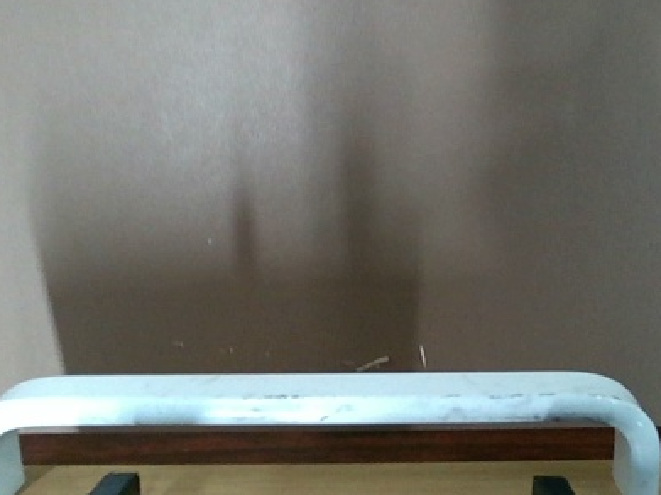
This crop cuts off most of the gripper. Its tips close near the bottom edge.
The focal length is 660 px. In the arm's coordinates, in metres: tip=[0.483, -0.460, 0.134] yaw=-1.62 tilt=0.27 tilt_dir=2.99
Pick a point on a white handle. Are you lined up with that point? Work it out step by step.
White handle: pixel (230, 399)
Where the gripper would land: (336, 492)
Gap right in the picture ≈ -0.022 m
Gap up in the picture ≈ 0.032 m
Picture right, in the arm's axes = (cos(yaw), sin(yaw)) = (cos(-1.62), sin(-1.62)) = (-0.049, -0.999)
Picture up, in the arm's axes = (-sin(yaw), cos(yaw)) = (0.999, -0.049)
Move = gap right × picture right + gap up × picture up = -0.022 × (-0.049, -0.999) + 0.032 × (0.999, -0.049) = (0.033, 0.020) m
New position = tip + move = (0.483, -0.460) + (0.033, 0.020) = (0.516, -0.440) m
Distance to move = √(0.033² + 0.020²) = 0.039 m
Lined up (within 0.02 m)? 0.039 ≥ 0.02, so no
